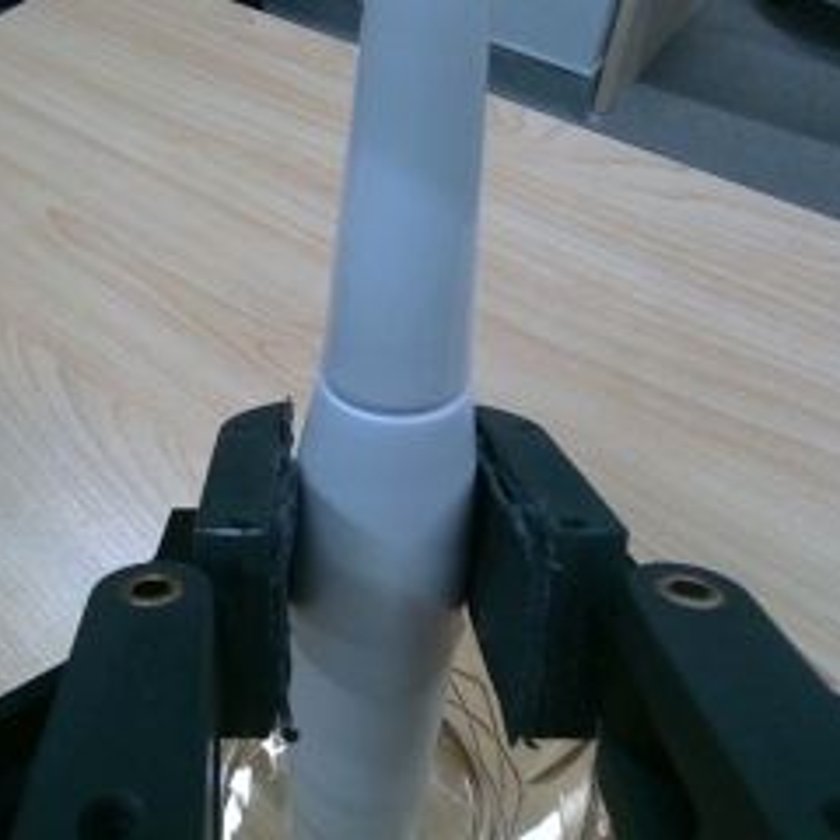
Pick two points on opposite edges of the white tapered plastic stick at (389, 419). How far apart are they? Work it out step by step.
Actual span: about 1.8 cm
Endpoints: (310, 417), (471, 422)
Span in the image = sqrt((471 - 310)^2 + (422 - 417)^2) = 161 px
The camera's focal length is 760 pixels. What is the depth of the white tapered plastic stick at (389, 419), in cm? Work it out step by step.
Depth = focal length * actual span / span in the image = 760 * 1.8 / 161 = 8.5 cm
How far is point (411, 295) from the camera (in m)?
0.079
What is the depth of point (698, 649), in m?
0.062
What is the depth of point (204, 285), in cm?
29.7
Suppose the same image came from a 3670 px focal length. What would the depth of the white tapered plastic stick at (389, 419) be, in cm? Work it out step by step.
Depth = focal length * actual span / span in the image = 3670 * 1.8 / 161 = 41.0 cm
